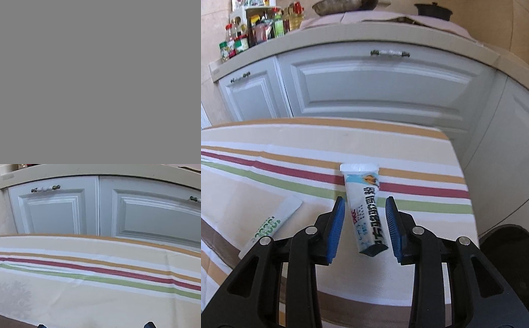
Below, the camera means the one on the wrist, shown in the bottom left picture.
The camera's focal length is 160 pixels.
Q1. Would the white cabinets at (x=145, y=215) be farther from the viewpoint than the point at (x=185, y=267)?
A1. Yes.

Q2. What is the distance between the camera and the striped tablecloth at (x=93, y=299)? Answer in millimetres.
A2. 194 mm.

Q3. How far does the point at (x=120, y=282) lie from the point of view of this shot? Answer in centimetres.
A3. 22.0 cm.

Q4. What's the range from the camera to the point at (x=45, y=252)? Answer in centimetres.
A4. 29.7 cm.

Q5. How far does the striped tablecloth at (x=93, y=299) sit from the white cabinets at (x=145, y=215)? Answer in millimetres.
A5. 473 mm.

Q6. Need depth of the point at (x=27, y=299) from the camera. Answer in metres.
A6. 0.191 m.

